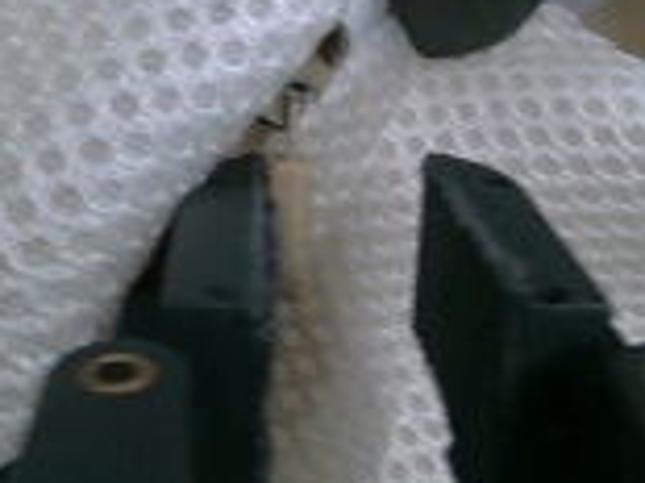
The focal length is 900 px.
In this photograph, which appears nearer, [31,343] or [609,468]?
[609,468]

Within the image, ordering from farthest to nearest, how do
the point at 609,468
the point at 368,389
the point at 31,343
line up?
the point at 368,389 > the point at 31,343 > the point at 609,468

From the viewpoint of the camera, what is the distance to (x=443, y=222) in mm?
88

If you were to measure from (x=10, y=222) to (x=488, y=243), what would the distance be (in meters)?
0.054

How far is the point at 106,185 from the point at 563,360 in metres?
0.053

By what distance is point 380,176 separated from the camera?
0.122m

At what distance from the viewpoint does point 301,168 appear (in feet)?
0.376

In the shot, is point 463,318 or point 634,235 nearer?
point 463,318

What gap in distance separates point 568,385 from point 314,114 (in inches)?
2.03

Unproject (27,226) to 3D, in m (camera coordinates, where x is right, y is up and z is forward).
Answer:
(-0.034, 0.002, 0.100)

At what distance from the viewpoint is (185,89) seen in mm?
99

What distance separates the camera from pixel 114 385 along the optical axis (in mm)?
64

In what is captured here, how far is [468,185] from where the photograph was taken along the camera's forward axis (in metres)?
0.090

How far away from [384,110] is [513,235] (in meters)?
0.043

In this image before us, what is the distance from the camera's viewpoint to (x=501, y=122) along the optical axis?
0.125 meters

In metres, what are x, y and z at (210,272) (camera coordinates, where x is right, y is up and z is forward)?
(-0.009, -0.002, 0.074)

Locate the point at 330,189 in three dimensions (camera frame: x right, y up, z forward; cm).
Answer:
(0.1, 0.7, 11.9)

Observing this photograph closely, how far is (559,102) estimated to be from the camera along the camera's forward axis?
4.91 inches

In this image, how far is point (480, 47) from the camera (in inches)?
4.48

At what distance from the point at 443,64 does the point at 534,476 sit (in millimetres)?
63

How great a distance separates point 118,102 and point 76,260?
1.8 centimetres

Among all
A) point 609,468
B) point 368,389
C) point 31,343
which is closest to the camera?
point 609,468
